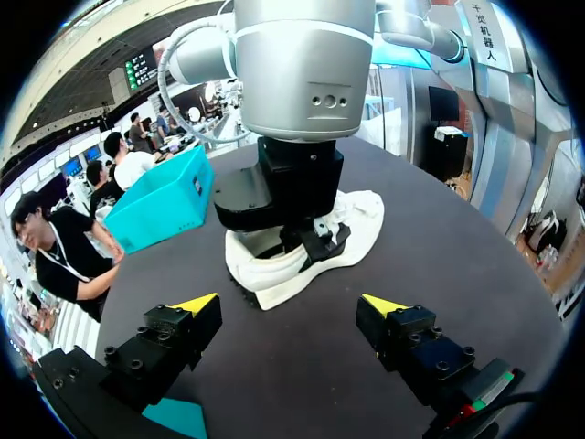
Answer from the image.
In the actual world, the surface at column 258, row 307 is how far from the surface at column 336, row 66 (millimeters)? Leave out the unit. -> 295
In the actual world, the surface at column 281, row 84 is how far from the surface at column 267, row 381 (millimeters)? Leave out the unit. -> 289
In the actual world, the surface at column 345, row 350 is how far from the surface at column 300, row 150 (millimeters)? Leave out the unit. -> 228
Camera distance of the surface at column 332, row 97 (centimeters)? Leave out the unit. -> 10
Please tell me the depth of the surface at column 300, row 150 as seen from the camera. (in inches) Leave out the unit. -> 5
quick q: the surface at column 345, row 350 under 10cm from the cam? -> no
